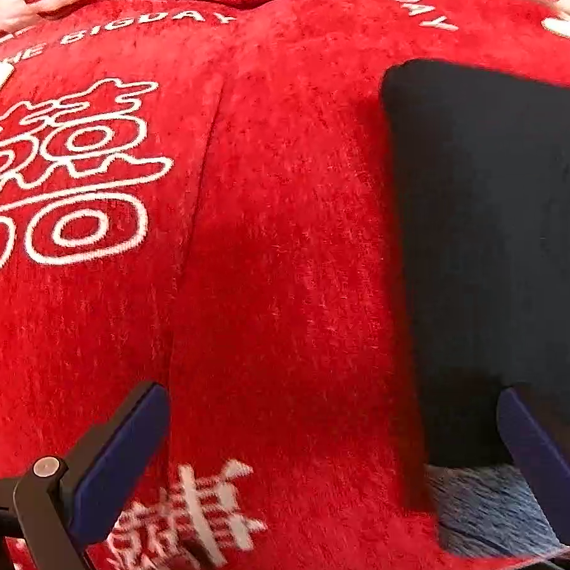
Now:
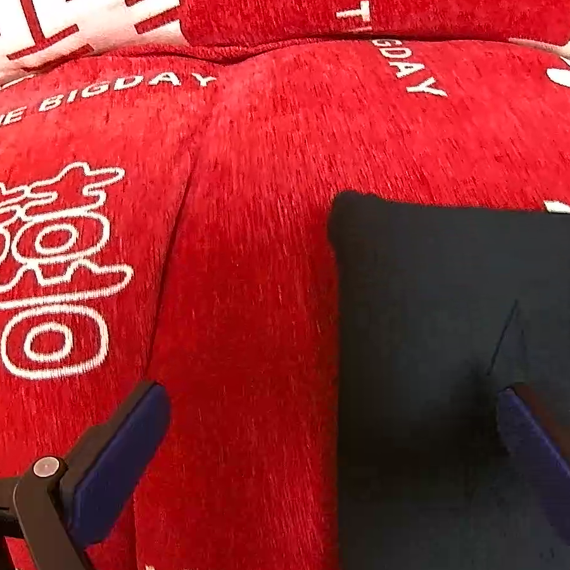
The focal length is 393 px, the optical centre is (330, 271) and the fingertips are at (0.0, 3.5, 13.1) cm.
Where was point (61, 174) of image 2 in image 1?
[92, 87]
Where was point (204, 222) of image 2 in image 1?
[243, 118]
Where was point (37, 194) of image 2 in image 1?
[67, 105]
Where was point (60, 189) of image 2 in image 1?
[92, 99]
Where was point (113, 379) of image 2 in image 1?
[151, 259]
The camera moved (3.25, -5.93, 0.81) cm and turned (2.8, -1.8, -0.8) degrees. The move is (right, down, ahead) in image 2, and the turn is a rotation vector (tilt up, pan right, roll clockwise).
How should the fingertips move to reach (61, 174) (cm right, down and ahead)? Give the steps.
Same point in image 1: (92, 87)
Lens distortion: too large to triangulate
Depth ≈ 25.0 cm
Right of the camera ≈ -21.3 cm
Down from the camera ≈ -7.7 cm
From the fingertips = (right, down, depth) − fingertips = (-21.3, -7.7, 25.0) − (0.0, 3.5, 13.1) = (-21.3, -11.2, 11.9) cm
Would closing now pinch that exact spot? no
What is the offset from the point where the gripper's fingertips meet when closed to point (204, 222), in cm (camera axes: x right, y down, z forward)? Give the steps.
Same point in image 1: (243, 118)
Lens distortion: too large to triangulate
Depth ≈ 24.2 cm
Right of the camera ≈ -8.1 cm
Down from the camera ≈ -3.1 cm
From the fingertips = (right, down, depth) − fingertips = (-8.1, -3.1, 24.2) − (0.0, 3.5, 13.1) = (-8.1, -6.6, 11.1) cm
Would closing now pinch that exact spot? no
